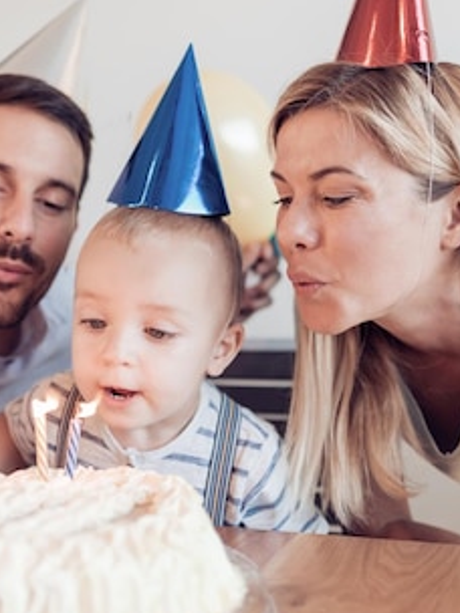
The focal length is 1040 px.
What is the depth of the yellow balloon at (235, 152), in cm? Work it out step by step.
Edge pixels: (143, 102), (274, 230)
Real size ≈ 29.0 cm
Size in the image = √((274 − 143)² + (230 − 102)²) = 183 px
Distance = focal length × real size / size in the image = 1040 × 29.0 / 183 = 164.8 cm
